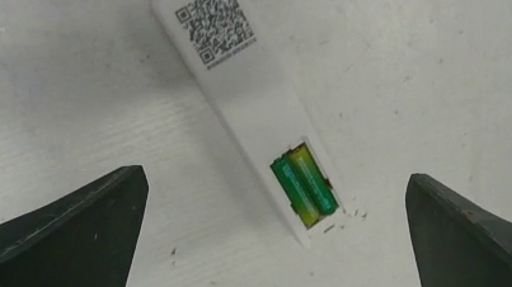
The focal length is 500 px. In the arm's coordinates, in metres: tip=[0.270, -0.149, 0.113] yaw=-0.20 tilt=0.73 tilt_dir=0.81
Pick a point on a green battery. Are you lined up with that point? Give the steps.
Green battery: at (286, 175)
Where the gripper would land, going straight down: (193, 107)
Error right in the image ≈ 0.041 m
Error up in the image ≈ -0.035 m
Image right, in the arm's axes = (cos(yaw), sin(yaw)) = (cos(-0.20), sin(-0.20)) = (0.980, -0.199)
Image up, in the arm's axes = (-sin(yaw), cos(yaw)) = (0.199, 0.980)
Move = error right × image right + error up × image up = 0.041 × (0.980, -0.199) + (-0.035) × (0.199, 0.980) = (0.033, -0.042) m
Target = tip + move = (0.270, -0.149) + (0.033, -0.042) = (0.303, -0.191) m
Length of the move = √(0.033² + (-0.042)²) = 0.053 m
Lined up (within 0.02 m)? 0.053 ≥ 0.02, so no
